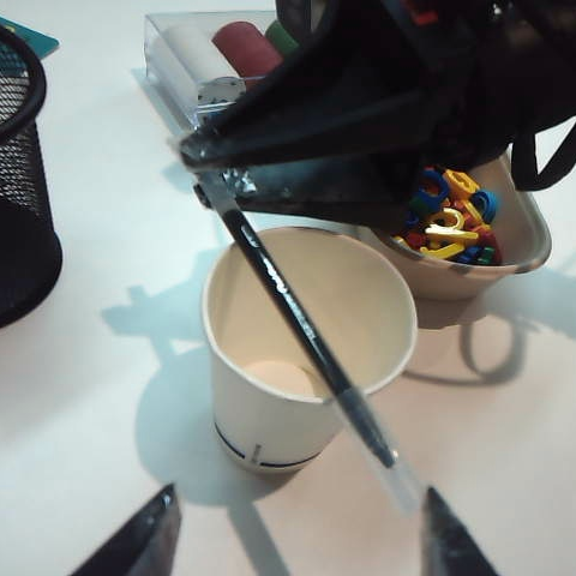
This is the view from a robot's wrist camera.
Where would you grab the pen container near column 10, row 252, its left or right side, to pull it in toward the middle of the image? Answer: right
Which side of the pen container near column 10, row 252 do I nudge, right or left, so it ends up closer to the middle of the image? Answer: left
